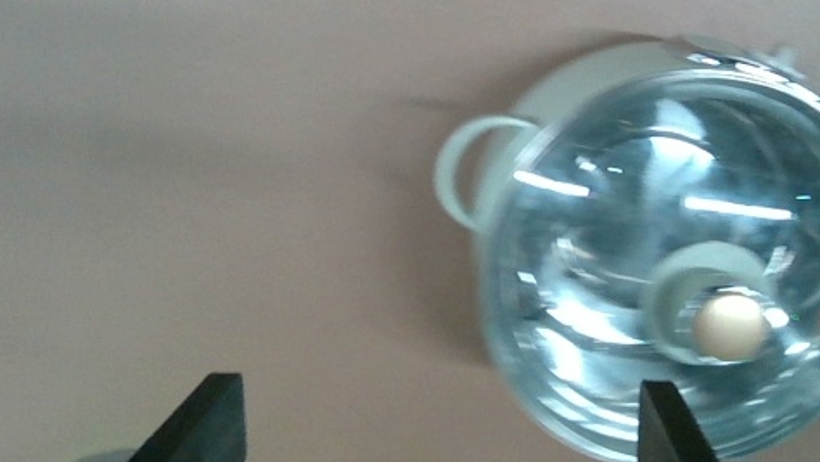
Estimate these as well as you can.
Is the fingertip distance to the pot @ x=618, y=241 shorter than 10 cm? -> no
